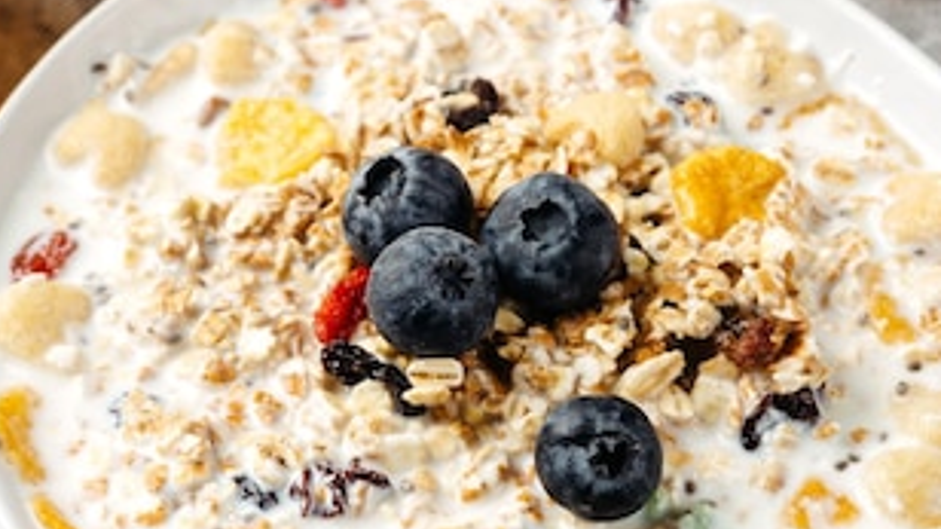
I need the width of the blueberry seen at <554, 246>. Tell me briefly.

17 mm or so.

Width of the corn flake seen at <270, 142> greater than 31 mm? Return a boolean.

false

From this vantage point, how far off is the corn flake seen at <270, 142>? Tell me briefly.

It's about 478 mm away.

